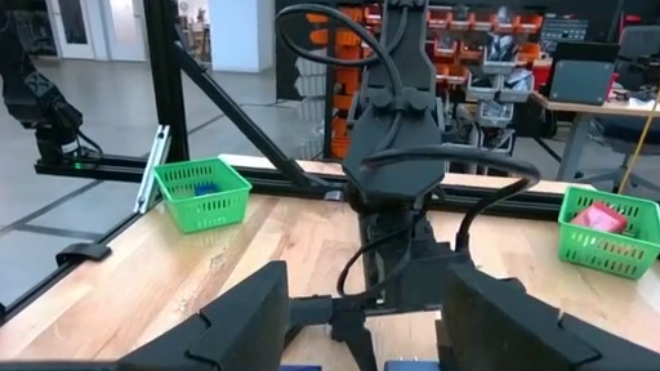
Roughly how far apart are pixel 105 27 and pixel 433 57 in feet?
14.907

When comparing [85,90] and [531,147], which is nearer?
[531,147]

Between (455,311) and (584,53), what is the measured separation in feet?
7.287

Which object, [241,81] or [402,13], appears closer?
[402,13]

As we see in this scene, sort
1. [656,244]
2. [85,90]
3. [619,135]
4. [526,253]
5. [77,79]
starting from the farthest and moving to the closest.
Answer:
[77,79], [85,90], [619,135], [526,253], [656,244]

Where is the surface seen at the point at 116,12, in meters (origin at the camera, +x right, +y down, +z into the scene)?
(-2.561, -2.073, 5.027)

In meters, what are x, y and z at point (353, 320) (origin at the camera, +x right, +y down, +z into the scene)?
(0.018, 0.101, 0.308)

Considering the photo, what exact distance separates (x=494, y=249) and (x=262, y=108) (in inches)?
155.98

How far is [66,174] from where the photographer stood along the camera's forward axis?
2.464 feet

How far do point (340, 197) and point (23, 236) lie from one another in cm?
215.6

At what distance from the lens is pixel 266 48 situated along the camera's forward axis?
5.212 m

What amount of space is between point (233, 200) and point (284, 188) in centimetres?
12.9

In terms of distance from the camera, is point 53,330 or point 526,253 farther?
point 526,253

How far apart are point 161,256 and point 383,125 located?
0.362 metres

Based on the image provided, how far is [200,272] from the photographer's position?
48.5cm

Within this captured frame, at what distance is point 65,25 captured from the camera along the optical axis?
16.570ft

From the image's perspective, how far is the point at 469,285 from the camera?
0.288ft

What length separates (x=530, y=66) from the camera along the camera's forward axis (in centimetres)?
211.4

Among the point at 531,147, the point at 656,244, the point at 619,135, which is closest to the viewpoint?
the point at 656,244

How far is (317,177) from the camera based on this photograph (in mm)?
710

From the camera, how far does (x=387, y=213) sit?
0.325 m

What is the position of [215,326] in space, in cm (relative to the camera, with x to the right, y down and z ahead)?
(-1.9, 2.3, 6.7)

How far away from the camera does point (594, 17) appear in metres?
4.328
